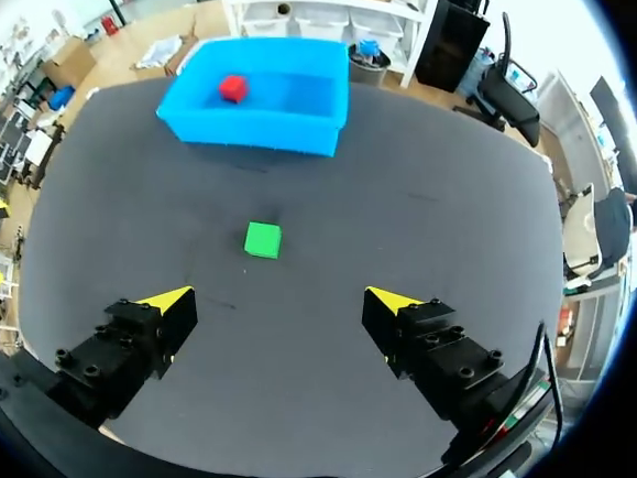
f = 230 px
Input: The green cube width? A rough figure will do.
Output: 3 centimeters.
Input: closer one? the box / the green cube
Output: The green cube.
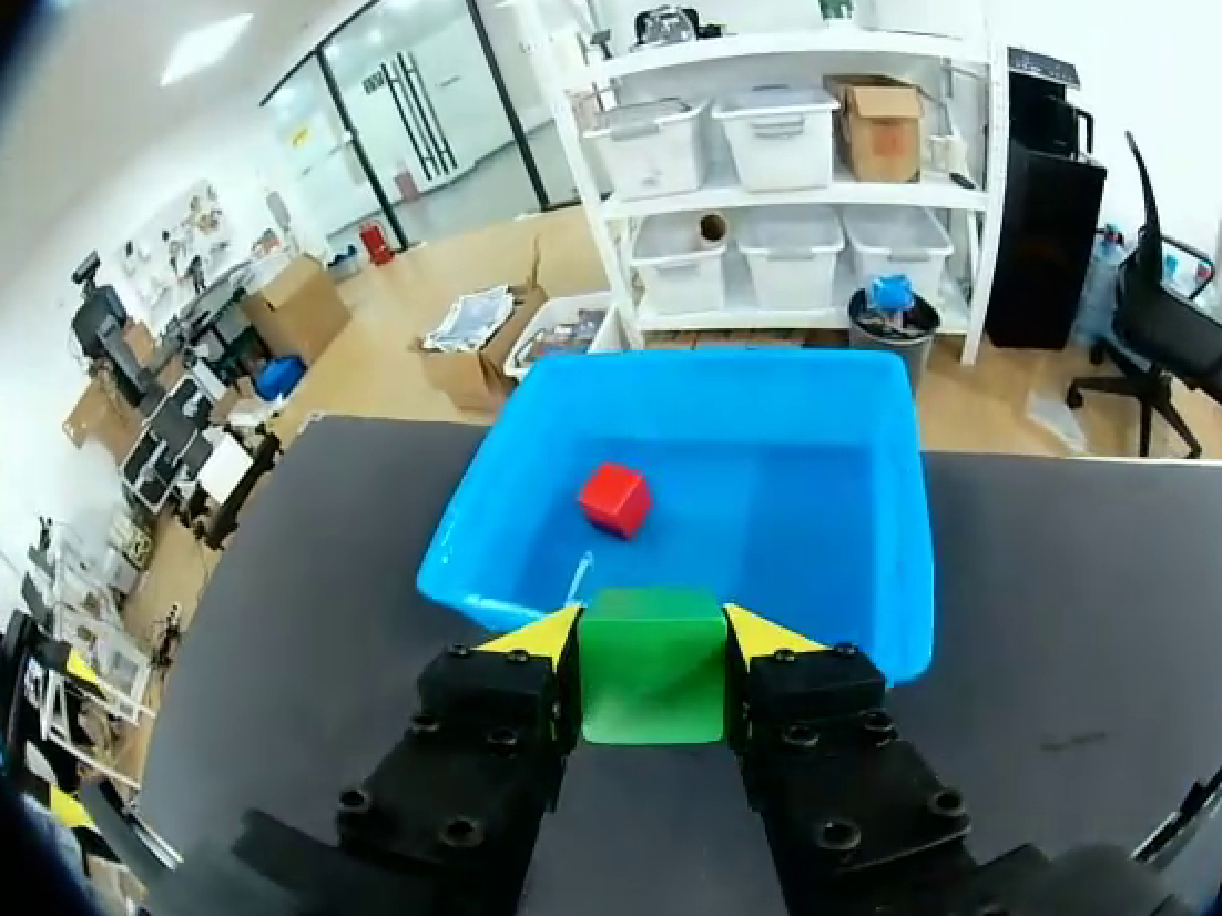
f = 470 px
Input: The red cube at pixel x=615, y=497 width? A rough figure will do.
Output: 4 centimeters.
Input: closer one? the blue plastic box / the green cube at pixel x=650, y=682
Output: The green cube.
